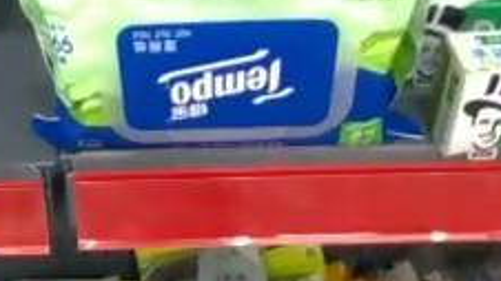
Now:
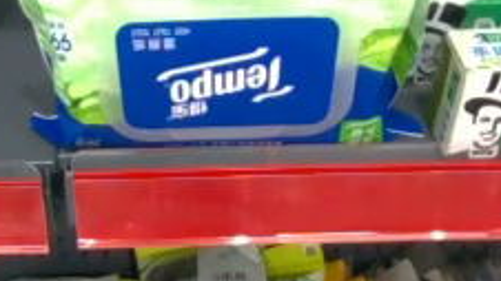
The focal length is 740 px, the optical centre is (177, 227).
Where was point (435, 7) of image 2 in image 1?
[434, 10]
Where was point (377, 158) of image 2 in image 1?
[377, 159]
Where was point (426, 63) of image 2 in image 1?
[426, 65]
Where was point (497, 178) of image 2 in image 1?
[497, 179]
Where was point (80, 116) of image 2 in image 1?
[82, 117]
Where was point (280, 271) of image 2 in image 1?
[280, 272]
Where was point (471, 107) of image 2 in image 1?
[470, 109]
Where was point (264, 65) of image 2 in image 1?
[265, 67]
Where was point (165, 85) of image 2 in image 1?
[166, 86]
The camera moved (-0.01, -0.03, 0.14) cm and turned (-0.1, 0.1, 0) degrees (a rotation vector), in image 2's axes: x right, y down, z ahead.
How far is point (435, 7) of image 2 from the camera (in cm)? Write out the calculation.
Same point in image 1: (434, 10)
Lens distortion: small
Without the rotation = (434, 10) rotated by (0.1, -0.1, 0) degrees = (433, 9)
Parallax in x = 433 − 435 = -2 px, too small to triangulate
Estimated depth ≈ 36.3 cm
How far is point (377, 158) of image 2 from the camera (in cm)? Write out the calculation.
Same point in image 1: (377, 159)
Lens distortion: small
Without the rotation = (377, 159) rotated by (0.1, -0.1, 0) degrees = (376, 158)
Parallax in x = 376 − 377 = -1 px, too small to triangulate
Estimated depth ≈ 35.4 cm
